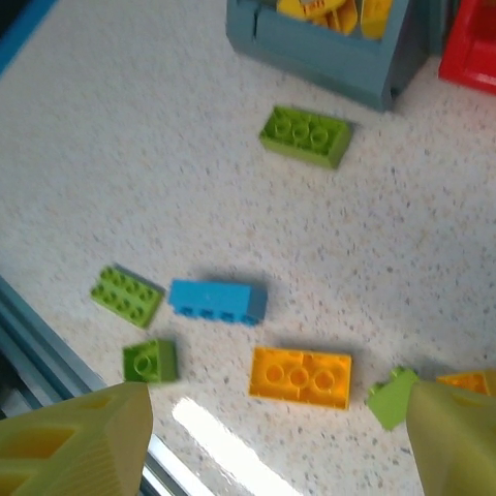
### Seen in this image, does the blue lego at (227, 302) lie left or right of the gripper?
left

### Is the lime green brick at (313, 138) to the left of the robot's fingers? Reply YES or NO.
NO

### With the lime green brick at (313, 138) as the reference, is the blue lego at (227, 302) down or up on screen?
down

